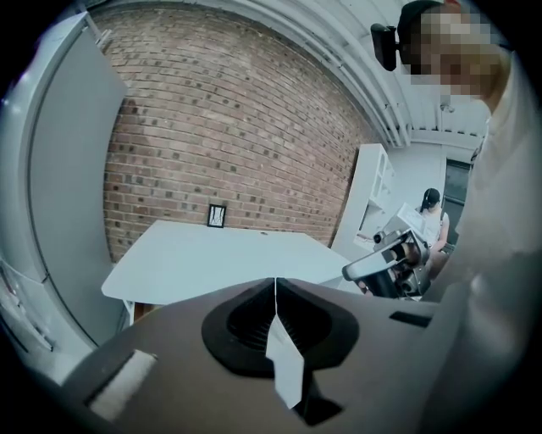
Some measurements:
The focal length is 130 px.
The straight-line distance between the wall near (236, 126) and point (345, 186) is 135.6 cm.
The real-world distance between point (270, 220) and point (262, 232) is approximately 13.6 cm.
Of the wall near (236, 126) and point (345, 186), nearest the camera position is the wall near (236, 126).
